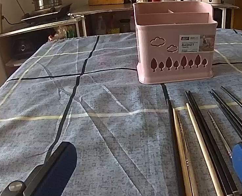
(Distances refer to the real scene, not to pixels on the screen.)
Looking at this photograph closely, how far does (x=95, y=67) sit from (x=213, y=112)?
0.913 ft

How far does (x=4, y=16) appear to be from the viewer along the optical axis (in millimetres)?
1385

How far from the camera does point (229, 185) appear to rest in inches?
6.66

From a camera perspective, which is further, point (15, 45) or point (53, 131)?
point (15, 45)

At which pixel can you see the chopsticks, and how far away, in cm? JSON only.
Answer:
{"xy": [209, 164], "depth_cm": 19.8}

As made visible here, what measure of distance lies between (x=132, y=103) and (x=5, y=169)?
0.21 metres

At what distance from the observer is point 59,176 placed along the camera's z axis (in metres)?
0.09

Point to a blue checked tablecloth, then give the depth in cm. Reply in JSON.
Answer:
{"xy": [98, 119], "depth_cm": 29.3}

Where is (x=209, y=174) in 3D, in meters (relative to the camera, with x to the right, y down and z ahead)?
(0.090, 0.083, 0.187)

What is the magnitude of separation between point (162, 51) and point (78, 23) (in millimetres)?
1113

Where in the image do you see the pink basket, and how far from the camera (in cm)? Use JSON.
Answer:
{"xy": [173, 51], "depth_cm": 34.3}

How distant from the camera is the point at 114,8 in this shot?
1.33 m

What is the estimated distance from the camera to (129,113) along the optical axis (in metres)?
0.30

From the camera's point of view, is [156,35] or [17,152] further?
[156,35]

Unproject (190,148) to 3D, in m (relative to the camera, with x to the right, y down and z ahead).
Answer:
(0.081, 0.061, 0.225)

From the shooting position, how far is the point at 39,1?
1337 mm

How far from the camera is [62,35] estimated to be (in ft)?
4.59

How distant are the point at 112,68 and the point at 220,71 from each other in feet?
0.77

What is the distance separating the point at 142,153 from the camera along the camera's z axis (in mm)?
230

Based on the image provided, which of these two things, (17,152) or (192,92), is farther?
(192,92)
